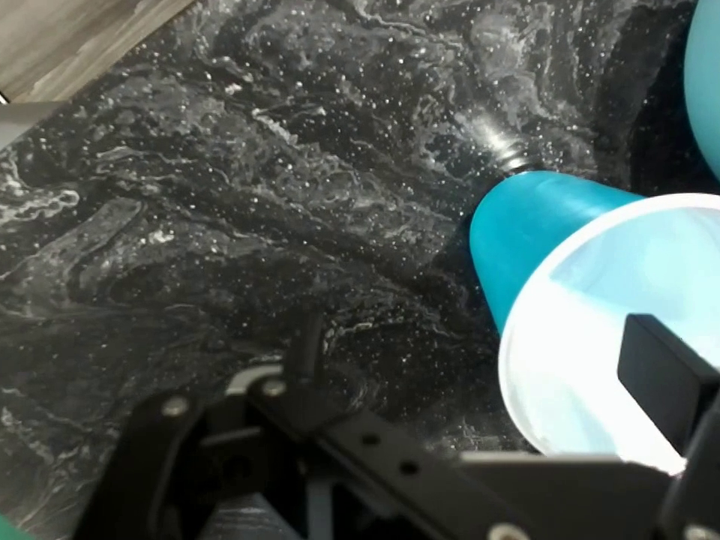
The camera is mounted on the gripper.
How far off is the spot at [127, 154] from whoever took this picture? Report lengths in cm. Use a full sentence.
The camera sees the spot at [127, 154] at a depth of 25.1 cm.
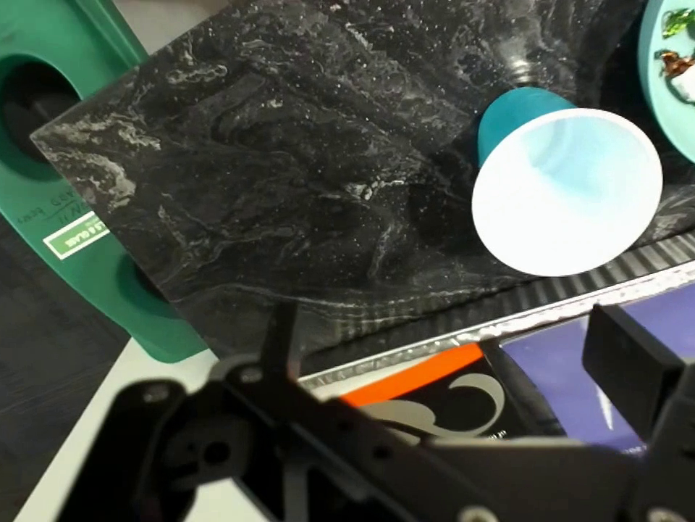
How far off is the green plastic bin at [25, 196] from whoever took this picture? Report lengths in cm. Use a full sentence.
The camera sees the green plastic bin at [25, 196] at a depth of 67.3 cm.
